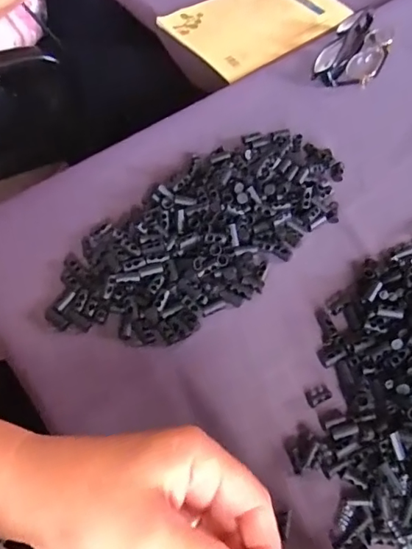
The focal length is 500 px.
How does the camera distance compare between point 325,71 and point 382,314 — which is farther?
point 325,71

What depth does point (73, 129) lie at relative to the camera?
77.2 cm

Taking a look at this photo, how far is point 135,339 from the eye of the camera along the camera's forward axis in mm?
363

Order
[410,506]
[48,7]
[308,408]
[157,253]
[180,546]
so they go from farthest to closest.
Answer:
[48,7]
[157,253]
[308,408]
[410,506]
[180,546]

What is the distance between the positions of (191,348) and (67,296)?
10.1 centimetres

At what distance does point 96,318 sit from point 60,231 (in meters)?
0.091

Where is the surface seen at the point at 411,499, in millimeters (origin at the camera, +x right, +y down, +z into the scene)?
(124, 136, 307)

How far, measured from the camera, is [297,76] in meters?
0.536

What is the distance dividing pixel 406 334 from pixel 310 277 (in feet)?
0.279

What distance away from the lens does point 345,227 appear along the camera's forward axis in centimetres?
42.8

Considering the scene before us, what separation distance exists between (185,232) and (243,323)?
85mm

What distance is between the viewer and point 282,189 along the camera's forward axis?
42.5 cm

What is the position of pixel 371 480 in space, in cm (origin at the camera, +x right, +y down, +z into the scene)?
(10.4, 12.8, 31.7)

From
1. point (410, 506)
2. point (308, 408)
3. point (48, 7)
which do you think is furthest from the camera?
point (48, 7)

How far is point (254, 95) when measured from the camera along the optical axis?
51.6 centimetres

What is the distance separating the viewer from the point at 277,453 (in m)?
0.328

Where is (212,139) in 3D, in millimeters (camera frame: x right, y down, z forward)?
(7, -131, 478)

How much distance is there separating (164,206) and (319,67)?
10.24 inches

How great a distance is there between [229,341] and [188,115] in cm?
24.6

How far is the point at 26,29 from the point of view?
27.63 inches

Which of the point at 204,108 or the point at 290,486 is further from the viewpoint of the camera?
the point at 204,108

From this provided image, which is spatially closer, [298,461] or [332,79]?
[298,461]

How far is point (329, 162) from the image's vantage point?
45.5 cm
